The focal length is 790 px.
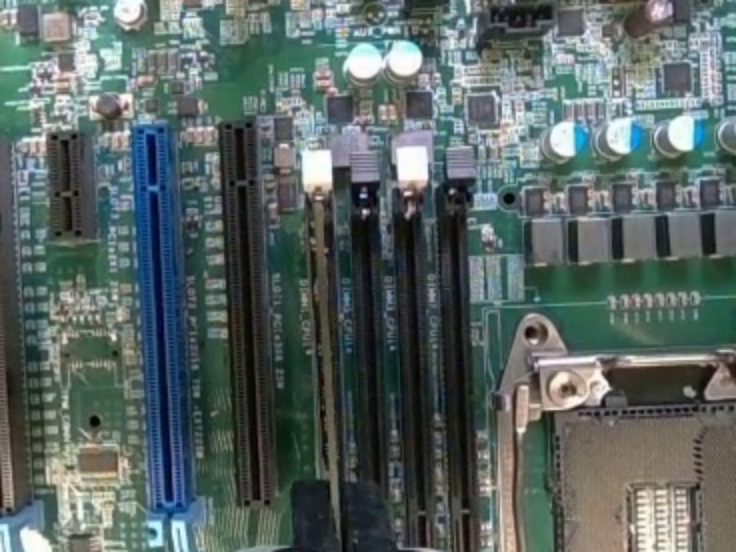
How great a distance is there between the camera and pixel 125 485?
0.19 m

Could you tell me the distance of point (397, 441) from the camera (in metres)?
0.19

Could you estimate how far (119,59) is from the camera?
7.41 inches

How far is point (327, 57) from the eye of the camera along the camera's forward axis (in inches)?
7.53

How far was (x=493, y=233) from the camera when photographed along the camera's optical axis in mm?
194

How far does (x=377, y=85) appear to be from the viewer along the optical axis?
0.19 meters

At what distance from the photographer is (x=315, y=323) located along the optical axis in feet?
0.62

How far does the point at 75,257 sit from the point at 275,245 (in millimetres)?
50

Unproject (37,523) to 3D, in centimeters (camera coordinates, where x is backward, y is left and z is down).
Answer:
(-18.7, 8.3, 6.2)

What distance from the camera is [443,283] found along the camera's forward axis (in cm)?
19.1

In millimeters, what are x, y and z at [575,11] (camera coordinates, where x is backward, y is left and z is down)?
(-195, -49, -63)

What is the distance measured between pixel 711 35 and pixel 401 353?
4.15 inches

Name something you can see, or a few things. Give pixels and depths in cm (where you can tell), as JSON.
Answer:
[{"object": "motherboard", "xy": [237, 99], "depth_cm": 19.0}, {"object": "ram", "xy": [327, 339]}]

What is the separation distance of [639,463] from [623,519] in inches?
0.55

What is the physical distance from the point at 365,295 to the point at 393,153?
34 mm
